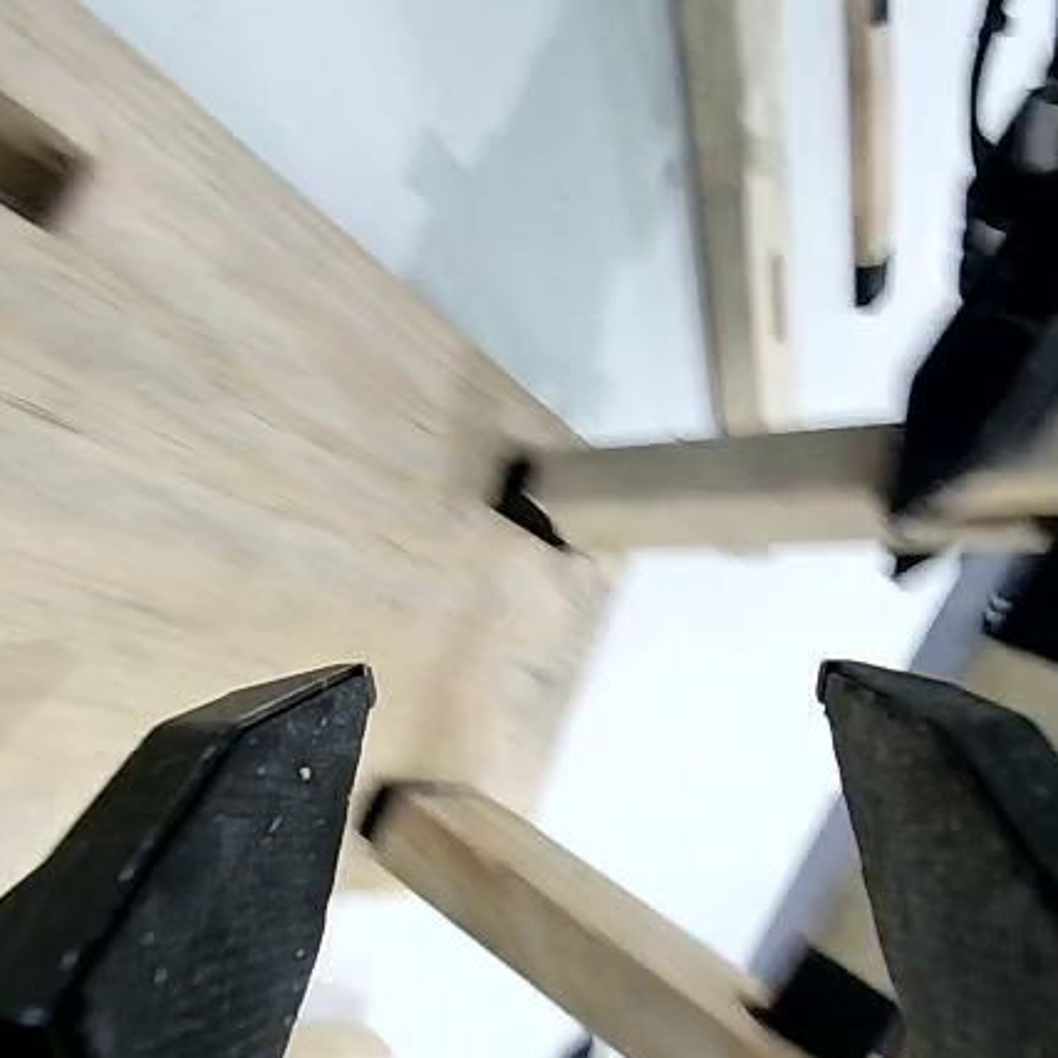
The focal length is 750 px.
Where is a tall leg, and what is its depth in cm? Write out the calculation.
Pixel: (610, 950)
Edge pixels: (621, 1053), (697, 940)
Size in the image = √((697 - 621)² + (1053 - 940)²) = 136 px
True size ≈ 3.0 cm
Distance from the camera = focal length × true size / size in the image = 750 × 3.0 / 136 = 16.5 cm
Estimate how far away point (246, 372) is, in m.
0.142
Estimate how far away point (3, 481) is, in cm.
12.0
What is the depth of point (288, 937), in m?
0.079
